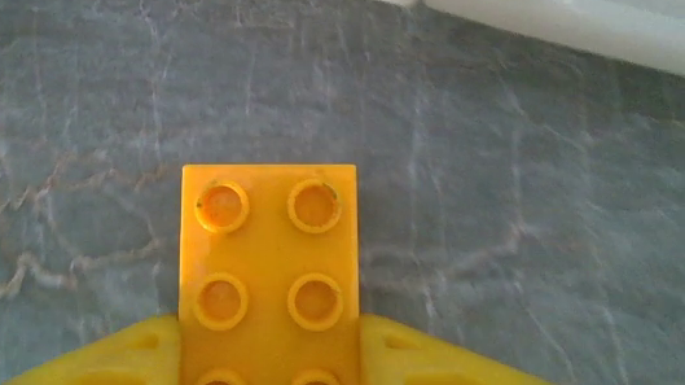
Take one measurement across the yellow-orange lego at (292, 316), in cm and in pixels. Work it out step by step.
Physical size: about 3.0 cm
Edges: (179, 316), (358, 316)
Apparent size = 358 - 179 = 179 px
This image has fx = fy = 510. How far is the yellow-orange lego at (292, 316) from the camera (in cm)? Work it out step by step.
Depth = focal length * physical size / apparent size = 510 * 3.0 / 179 = 8.5 cm
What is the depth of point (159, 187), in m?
0.111
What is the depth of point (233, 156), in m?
0.110
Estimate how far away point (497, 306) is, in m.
0.104
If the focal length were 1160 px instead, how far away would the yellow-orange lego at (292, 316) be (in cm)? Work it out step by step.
Depth = focal length * physical size / apparent size = 1160 * 3.0 / 179 = 19.4 cm
